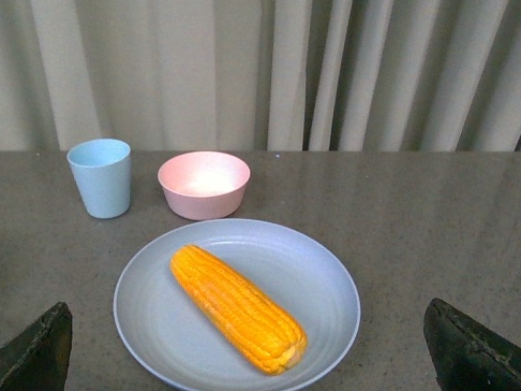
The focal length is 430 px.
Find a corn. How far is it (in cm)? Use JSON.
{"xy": [257, 327], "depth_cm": 33.6}
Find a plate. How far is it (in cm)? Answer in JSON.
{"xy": [164, 330], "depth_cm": 38.4}
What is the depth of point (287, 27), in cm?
58.6
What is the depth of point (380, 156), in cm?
69.3
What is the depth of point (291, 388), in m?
0.32
